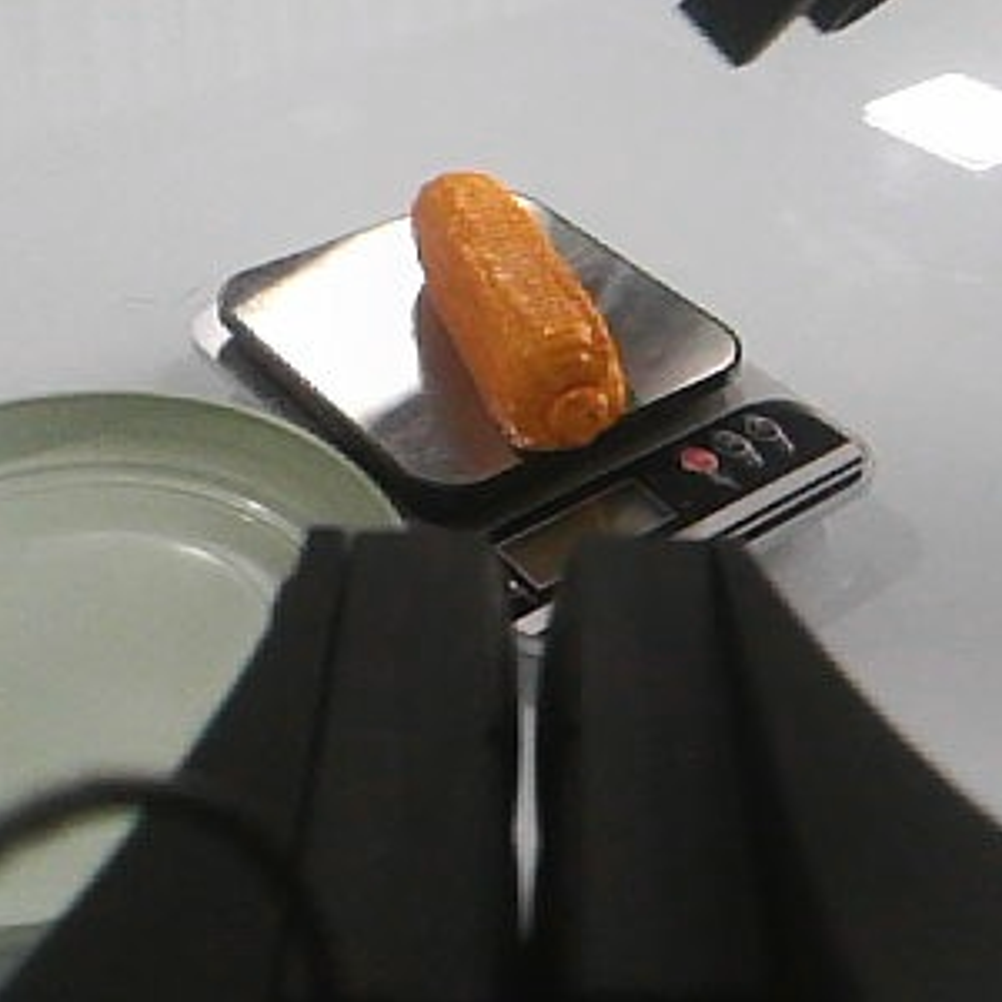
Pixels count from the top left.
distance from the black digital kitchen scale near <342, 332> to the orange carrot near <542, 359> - 0.10 metres
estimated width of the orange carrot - 0.04 metres
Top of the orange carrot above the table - 0.08 metres
